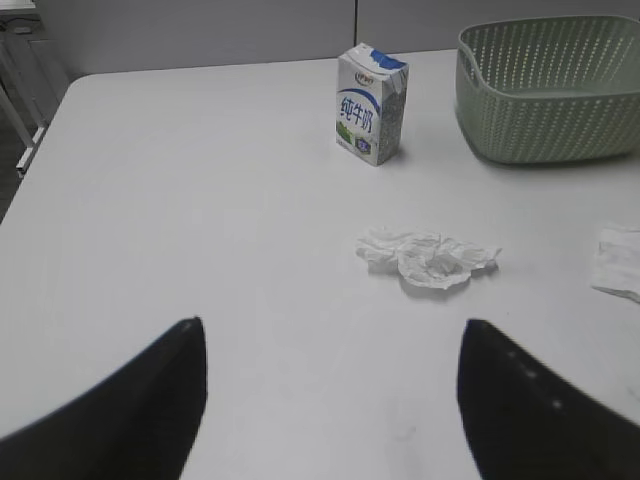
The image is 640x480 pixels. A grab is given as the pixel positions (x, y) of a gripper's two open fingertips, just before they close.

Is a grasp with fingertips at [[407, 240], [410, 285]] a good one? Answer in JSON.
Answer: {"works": false, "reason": "too_narrow"}

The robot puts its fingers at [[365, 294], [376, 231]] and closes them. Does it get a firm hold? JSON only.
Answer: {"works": false, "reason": "slips"}

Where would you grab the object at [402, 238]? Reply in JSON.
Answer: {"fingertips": [[405, 228], [413, 301]]}

